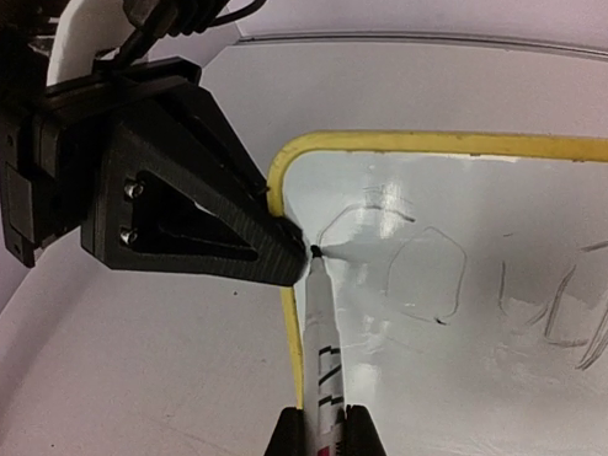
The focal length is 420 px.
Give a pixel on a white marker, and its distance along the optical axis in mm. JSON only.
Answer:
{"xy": [323, 343], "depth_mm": 111}

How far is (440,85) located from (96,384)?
0.464 m

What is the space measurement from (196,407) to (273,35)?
23.66 inches

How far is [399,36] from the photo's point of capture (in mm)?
540

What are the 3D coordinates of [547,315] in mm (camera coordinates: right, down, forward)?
(70, 26, 108)

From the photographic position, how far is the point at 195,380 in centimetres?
31.8

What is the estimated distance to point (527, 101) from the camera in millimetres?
365

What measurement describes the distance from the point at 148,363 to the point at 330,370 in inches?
11.58

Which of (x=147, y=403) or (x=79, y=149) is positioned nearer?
(x=79, y=149)

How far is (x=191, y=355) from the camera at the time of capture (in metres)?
0.334

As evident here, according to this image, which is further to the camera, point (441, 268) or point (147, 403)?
point (147, 403)

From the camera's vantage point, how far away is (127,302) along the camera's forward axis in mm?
400

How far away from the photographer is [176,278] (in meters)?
0.395

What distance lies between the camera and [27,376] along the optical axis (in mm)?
390

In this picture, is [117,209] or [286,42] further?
[286,42]

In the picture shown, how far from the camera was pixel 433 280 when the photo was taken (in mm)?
124

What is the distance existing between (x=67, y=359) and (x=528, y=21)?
65.7 cm

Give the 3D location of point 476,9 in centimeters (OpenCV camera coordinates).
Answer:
(21.7, -27.6, 45.5)
